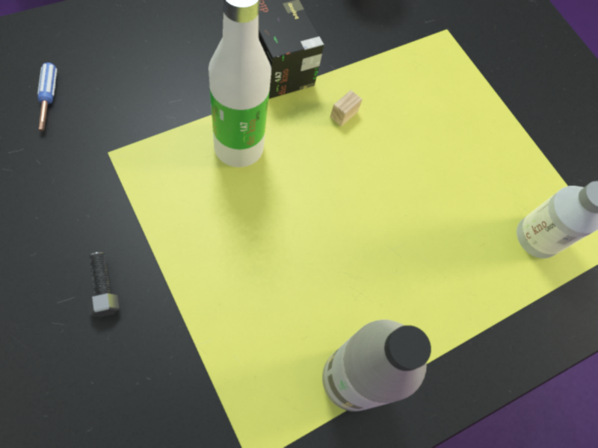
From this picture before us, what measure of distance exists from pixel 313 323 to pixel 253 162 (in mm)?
204

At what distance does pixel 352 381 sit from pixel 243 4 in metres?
0.312

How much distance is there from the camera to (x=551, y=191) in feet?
2.133

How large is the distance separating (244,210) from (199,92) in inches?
6.77

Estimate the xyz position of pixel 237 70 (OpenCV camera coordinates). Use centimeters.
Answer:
(-5.6, -13.9, 46.7)

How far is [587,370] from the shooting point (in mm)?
1513

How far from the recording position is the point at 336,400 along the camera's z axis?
1.635 ft

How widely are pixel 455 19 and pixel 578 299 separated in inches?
16.74

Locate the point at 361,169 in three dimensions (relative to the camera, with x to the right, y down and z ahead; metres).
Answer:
(0.076, -0.067, 0.631)

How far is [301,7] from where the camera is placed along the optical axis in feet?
2.033

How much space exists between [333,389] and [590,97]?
0.554 m

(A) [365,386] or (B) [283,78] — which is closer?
(A) [365,386]

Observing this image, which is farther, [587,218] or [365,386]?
[587,218]

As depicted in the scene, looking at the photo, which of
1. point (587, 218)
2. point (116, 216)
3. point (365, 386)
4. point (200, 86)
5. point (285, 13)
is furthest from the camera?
point (200, 86)

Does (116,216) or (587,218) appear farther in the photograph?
(116,216)

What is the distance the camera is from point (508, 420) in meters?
1.431

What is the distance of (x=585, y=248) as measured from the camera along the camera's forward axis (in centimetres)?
62.4

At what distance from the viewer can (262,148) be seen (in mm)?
615

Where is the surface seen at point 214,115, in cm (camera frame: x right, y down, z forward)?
(-8.8, -11.3, 53.8)

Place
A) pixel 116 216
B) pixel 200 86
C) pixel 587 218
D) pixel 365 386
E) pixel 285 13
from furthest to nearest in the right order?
pixel 200 86 > pixel 285 13 > pixel 116 216 > pixel 587 218 > pixel 365 386

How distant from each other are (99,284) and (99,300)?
20 mm

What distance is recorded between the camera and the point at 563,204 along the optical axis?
0.539 m

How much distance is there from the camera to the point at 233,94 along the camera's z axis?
0.486 metres
